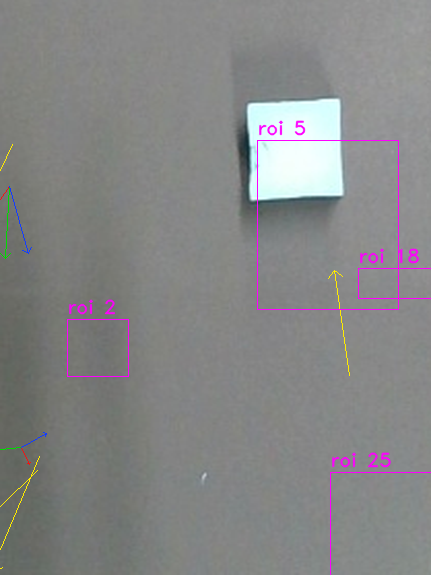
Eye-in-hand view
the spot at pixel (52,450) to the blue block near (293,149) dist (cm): 28.7
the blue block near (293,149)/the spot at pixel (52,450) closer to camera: blue block near (293,149)
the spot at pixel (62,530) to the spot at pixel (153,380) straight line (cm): 13.5
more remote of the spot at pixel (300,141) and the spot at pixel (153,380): spot at pixel (153,380)
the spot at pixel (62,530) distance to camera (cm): 61.1
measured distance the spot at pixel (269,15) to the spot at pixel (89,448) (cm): 33.8
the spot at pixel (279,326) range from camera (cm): 57.2
